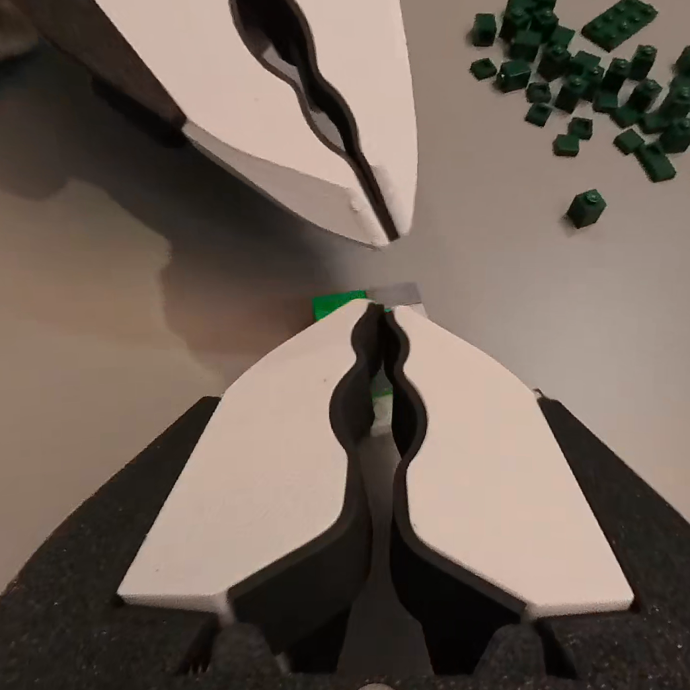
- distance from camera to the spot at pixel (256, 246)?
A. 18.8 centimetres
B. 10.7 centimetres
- A
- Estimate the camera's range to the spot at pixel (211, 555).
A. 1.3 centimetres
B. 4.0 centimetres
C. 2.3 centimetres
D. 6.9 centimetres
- D
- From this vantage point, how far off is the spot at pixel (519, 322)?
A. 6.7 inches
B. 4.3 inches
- A
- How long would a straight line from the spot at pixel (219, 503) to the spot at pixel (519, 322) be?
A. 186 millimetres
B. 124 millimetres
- B
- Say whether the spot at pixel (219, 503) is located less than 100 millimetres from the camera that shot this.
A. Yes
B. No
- A
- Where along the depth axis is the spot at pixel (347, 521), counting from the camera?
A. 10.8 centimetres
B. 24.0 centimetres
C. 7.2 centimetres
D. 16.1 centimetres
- C
